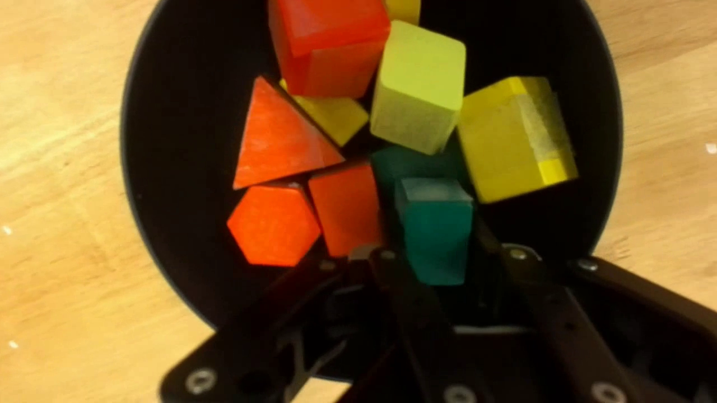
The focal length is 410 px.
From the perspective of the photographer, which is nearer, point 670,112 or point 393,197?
point 393,197

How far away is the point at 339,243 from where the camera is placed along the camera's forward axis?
0.570ft

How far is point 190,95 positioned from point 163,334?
0.151 m

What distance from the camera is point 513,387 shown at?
80 mm

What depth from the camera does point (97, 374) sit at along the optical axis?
0.249 metres

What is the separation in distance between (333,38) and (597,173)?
0.102 metres

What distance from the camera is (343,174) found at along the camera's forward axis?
0.542 feet

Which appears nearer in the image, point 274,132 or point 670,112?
point 274,132

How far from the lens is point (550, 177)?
0.471 ft

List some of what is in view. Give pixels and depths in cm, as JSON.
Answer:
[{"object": "red triangle", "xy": [283, 137], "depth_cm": 16.1}, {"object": "red cube", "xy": [336, 51], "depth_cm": 13.5}, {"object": "red block", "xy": [347, 207], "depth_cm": 17.0}, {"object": "green block", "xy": [438, 238], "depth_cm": 14.5}, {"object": "orange hexagon", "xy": [274, 226], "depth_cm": 17.3}]

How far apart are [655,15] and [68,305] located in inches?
13.29

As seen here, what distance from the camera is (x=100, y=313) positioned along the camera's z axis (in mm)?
238

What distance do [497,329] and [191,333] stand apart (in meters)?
0.198

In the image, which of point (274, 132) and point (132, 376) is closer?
point (274, 132)

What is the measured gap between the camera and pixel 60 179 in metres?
0.216

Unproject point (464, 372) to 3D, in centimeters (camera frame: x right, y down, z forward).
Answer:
(1.8, 3.0, 7.2)

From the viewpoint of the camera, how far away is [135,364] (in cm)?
24.6

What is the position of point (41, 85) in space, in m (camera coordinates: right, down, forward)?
(-0.158, -0.059, 0.203)
